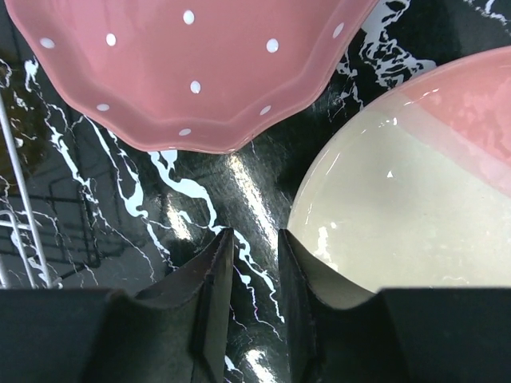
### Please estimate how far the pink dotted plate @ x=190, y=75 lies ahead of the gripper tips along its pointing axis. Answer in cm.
7.4 centimeters.

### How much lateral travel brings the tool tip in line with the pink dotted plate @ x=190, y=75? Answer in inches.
Left by 1.3 inches.

